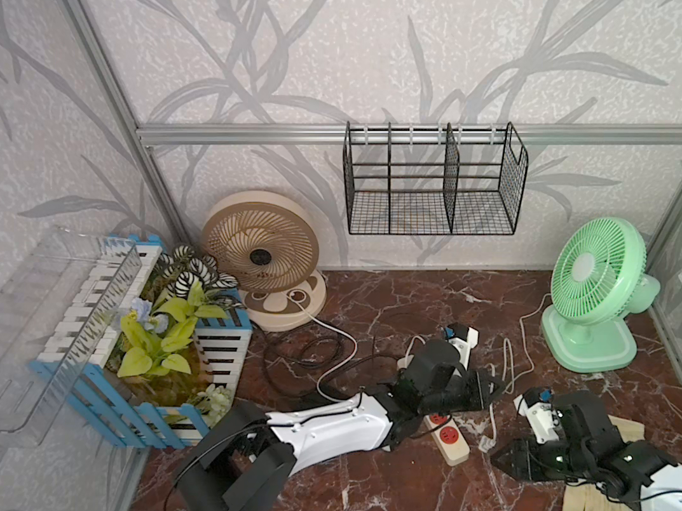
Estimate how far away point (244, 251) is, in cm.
94.5
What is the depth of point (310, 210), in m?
1.13
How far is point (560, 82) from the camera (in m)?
0.91
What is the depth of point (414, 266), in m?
1.27
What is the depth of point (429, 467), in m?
0.90
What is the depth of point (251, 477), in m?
0.46
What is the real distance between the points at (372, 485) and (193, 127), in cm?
80.0
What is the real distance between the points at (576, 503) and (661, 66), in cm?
83.3
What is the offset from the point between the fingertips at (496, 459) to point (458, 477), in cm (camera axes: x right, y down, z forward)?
-5.8, 5.5, 6.9
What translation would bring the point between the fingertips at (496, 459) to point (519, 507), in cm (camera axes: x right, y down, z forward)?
4.9, 9.8, 3.5
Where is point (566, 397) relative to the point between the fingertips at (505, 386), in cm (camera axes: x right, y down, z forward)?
6.2, -0.4, -12.7
